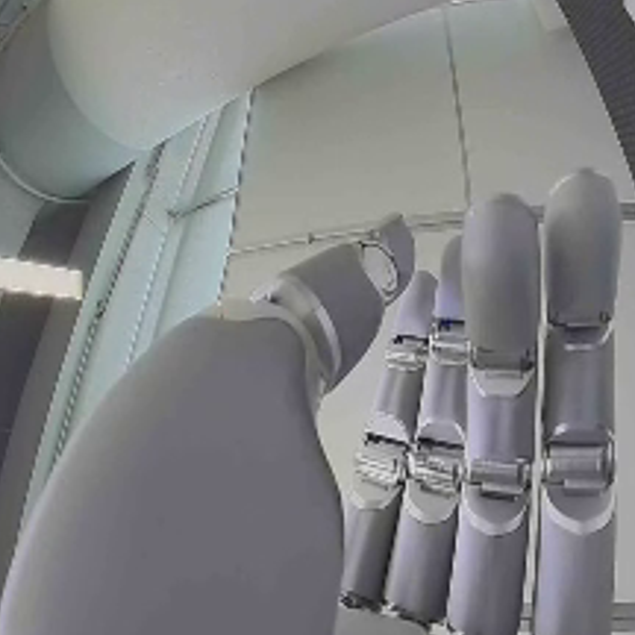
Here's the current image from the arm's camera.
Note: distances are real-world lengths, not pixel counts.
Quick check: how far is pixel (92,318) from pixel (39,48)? 3.0 feet
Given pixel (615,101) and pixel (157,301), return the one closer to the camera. pixel (615,101)
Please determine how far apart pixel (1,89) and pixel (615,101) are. 6.5 feet
